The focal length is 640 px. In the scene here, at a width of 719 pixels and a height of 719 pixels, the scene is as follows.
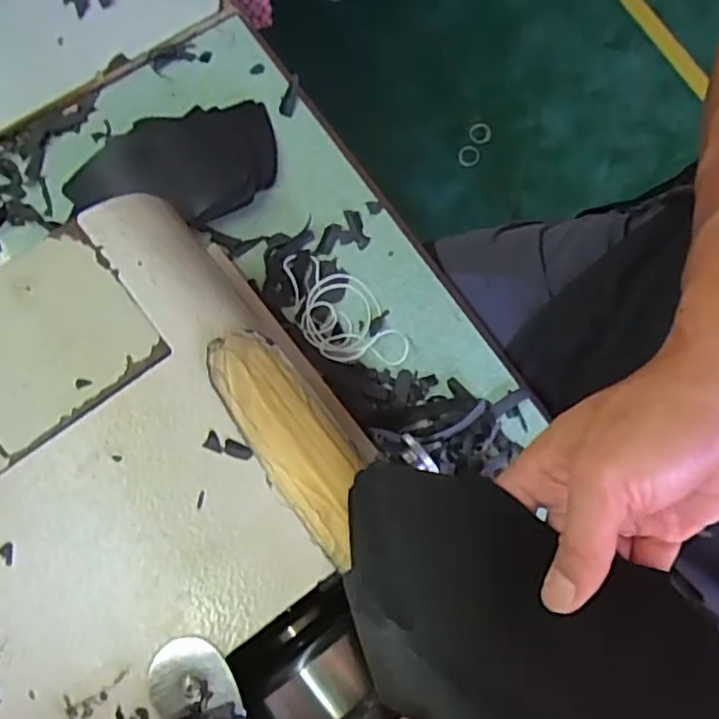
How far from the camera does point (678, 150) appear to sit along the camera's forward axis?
1.557 m

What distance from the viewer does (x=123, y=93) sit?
54.7 centimetres

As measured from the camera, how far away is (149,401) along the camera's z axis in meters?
0.316

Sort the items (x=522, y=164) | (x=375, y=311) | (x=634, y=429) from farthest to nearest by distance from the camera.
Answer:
(x=522, y=164) → (x=375, y=311) → (x=634, y=429)

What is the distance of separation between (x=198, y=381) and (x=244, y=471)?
0.050 m

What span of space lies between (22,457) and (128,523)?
63mm

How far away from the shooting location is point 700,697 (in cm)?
24.5

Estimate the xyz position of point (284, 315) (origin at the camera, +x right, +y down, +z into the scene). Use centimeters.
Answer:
(-5.7, -3.3, 48.9)

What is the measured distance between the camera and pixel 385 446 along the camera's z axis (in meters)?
0.454

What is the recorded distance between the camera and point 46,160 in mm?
529

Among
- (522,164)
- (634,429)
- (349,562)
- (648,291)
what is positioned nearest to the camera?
(634,429)

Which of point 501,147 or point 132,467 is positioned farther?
point 501,147

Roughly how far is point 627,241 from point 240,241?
290mm

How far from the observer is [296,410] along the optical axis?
0.320 metres

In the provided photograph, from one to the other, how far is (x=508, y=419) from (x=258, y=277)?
8.44 inches

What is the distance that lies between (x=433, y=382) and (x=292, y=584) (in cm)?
21.3

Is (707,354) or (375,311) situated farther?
(375,311)

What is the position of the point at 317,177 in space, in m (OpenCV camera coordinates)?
(-0.034, -0.147, 0.523)

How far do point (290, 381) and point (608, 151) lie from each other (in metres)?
1.466

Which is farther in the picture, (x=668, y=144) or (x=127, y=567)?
(x=668, y=144)

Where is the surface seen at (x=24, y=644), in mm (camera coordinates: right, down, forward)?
(-151, 129, 293)

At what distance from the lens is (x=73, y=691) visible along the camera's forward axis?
0.943 ft

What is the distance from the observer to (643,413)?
0.239m
